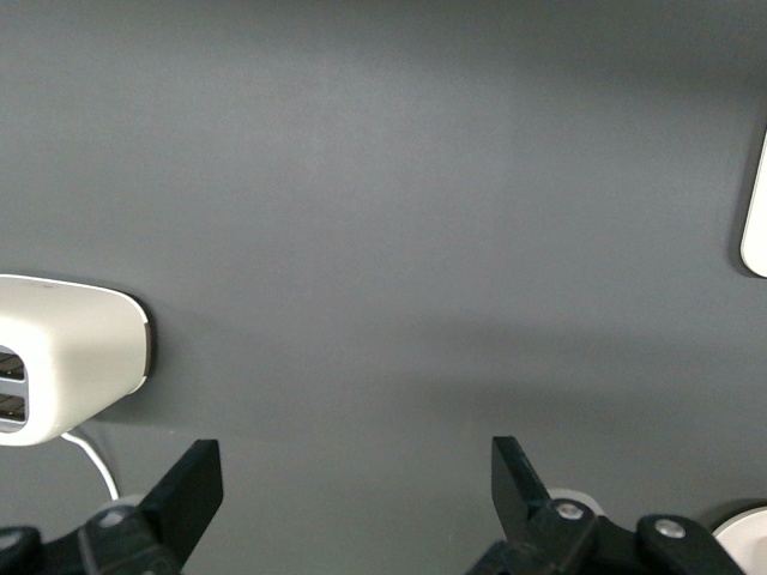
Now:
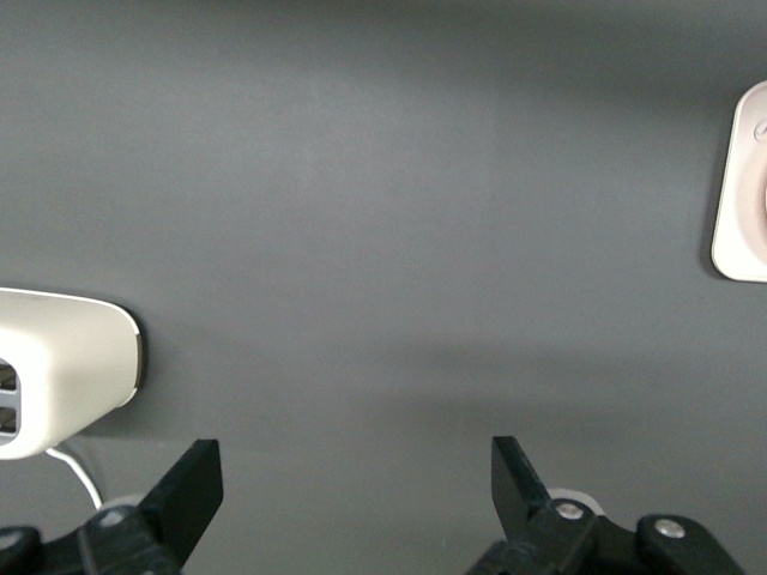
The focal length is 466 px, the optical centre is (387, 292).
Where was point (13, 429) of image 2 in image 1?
[23, 417]
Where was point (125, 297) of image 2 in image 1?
[133, 286]
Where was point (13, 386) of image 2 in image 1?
[21, 375]
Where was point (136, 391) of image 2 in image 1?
[145, 378]
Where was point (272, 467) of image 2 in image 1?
[279, 457]
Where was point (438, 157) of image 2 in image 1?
[449, 145]
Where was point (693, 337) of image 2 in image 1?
[716, 336]
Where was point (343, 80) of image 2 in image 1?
[352, 64]
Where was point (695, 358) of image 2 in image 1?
[718, 359]
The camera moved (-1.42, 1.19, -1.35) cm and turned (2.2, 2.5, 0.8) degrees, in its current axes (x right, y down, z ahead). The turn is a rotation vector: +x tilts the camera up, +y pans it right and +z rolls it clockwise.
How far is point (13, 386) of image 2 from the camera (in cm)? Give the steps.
Same point in image 1: (21, 375)
Lens distortion: small
With the camera's turn undone = (21, 375) rotated by (-2.2, -2.5, -0.8) degrees = (-15, 402)
Shift in x = -15 − 13 = -28 px
Pixels from centre = -15 − 387 = -402 px
Depth = (focal length × move right − pixels from centre × move ahead) ÷ shift = (466 × (-1.42) − (-402) × (-1.35)) ÷ (-28) = (-661.72 − 542.7) ÷ (-28) = -1204.42 ÷ (-28) = 43.0 cm
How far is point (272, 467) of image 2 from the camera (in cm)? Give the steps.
Same point in image 1: (279, 457)
Lens distortion: small
With the camera's turn undone = (279, 457) rotated by (-2.2, -2.5, -0.8) degrees = (258, 481)
Shift in x = 258 − 272 = -14 px
Pixels from centre = 258 − 387 = -129 px
Depth = (focal length × move right − pixels from centre × move ahead) ÷ shift = (466 × (-1.42) − (-129) × (-1.35)) ÷ (-14) = (-661.72 − 174.15) ÷ (-14) = -835.87 ÷ (-14) = 59.7 cm
